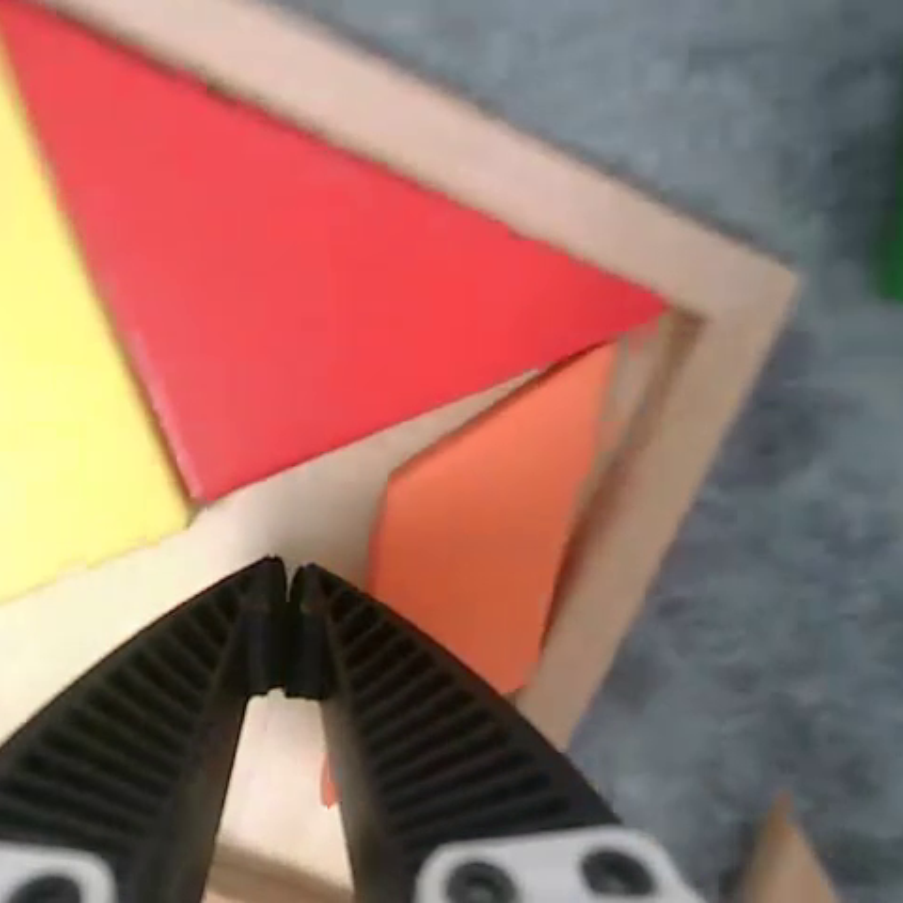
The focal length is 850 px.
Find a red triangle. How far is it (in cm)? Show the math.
Pixel: (303, 300)
Endpoints: (180, 466), (330, 147)
Size in pixels = √((330 − 180)² + (466 − 147)²) = 353 px
Physical size ≈ 4.6 cm
Depth = focal length × physical size ÷ size in pixels = 850 × 4.6 ÷ 353 = 11.1 cm
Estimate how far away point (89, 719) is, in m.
0.092
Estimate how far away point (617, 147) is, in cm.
11.8
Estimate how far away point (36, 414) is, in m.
0.113
